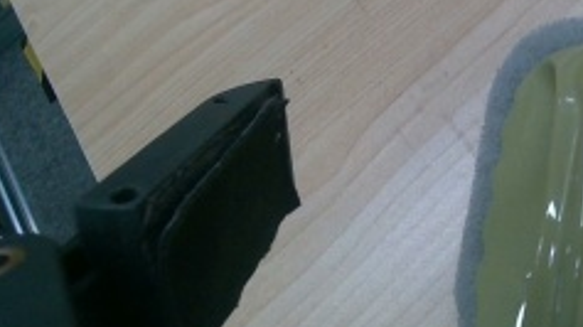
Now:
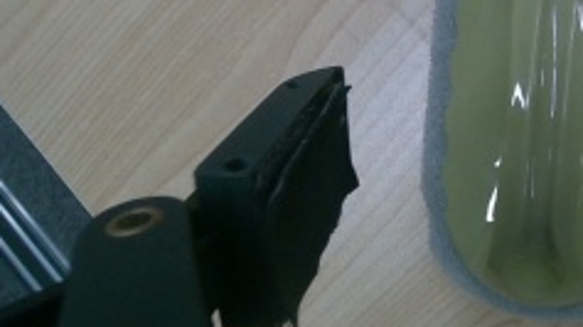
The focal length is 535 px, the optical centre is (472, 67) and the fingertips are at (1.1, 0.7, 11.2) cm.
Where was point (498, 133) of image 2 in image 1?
[530, 246]
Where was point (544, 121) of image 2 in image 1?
[574, 239]
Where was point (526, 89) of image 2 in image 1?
[559, 206]
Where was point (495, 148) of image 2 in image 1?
[527, 260]
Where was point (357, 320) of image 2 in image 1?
out of view
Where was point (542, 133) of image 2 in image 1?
[571, 251]
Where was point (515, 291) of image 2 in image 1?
out of view
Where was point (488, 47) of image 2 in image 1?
[528, 165]
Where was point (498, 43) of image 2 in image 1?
[536, 161]
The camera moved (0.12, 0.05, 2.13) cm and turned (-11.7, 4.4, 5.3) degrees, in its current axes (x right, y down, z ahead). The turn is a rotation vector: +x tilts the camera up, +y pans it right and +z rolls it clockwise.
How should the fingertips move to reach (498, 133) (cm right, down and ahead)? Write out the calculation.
Same point in image 1: (530, 246)
Lens distortion: small
Without the rotation = (530, 246) rotated by (11.7, -4.4, -5.3) degrees = (498, 126)
Shift in y = 126 − 133 = -7 px, too small to triangulate
Depth ≈ 14.1 cm
Right of the camera = (x − centre x) × depth ÷ focal length = (498 − 472) × 14.1 ÷ 535 = 0.7 cm
Down from the camera = (y − centre y) × depth ÷ focal length = (133 − 67) × 14.1 ÷ 535 = 1.7 cm
From the fingertips = (right, down, depth) − fingertips = (0.7, 1.7, 14.1) − (1.1, 0.7, 11.2) = (-0.4, 1.0, 2.9) cm
Between the fingers? no
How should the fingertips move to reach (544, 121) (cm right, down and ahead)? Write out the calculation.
Same point in image 1: (574, 239)
Lens distortion: small
Without the rotation = (574, 239) rotated by (11.7, -4.4, -5.3) degrees = (538, 116)
Shift in x = 538 − 544 = -6 px, too small to triangulate
Depth ≈ 13.5 cm
Right of the camera = (x − centre x) × depth ÷ focal length = (544 − 472) × 13.5 ÷ 535 = 1.8 cm
Down from the camera = (y − centre y) × depth ÷ focal length = (121 − 67) × 13.5 ÷ 535 = 1.4 cm
From the fingertips = (right, down, depth) − fingertips = (1.8, 1.4, 13.5) − (1.1, 0.7, 11.2) = (0.7, 0.7, 2.3) cm
Between the fingers? no
